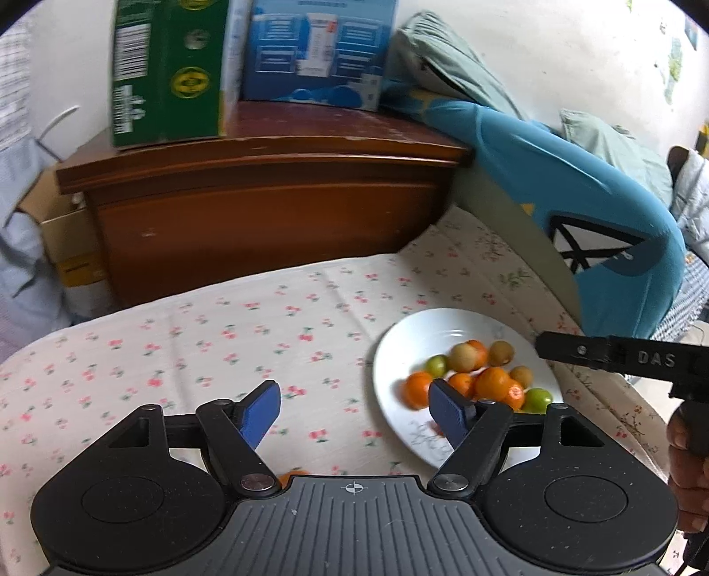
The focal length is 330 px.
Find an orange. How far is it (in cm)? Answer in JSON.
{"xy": [414, 392], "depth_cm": 26.6}
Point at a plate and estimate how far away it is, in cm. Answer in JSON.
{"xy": [424, 335], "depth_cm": 34.0}
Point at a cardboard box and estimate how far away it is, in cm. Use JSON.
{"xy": [178, 52], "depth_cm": 19.1}
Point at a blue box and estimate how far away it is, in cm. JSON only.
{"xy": [309, 51], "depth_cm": 41.5}
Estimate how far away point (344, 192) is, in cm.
37.1
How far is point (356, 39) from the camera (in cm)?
39.9
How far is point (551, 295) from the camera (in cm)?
31.1
